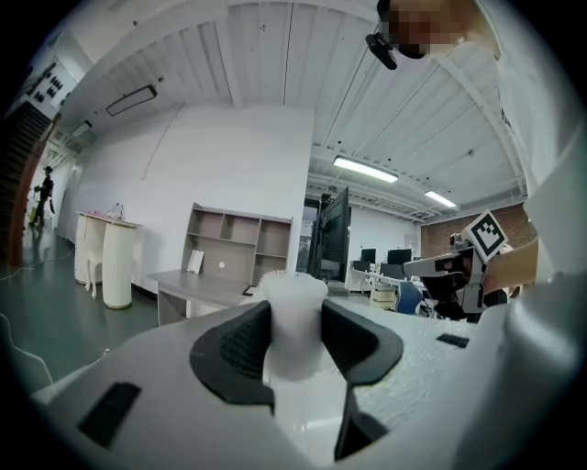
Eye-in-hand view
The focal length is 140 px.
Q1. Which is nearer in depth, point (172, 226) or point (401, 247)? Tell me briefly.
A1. Of point (172, 226) and point (401, 247), the lower depth value goes to point (172, 226).

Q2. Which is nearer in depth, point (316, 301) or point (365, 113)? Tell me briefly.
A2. Of point (316, 301) and point (365, 113), the lower depth value goes to point (316, 301).

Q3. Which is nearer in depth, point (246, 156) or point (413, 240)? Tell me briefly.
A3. Of point (246, 156) and point (413, 240), the lower depth value goes to point (246, 156).

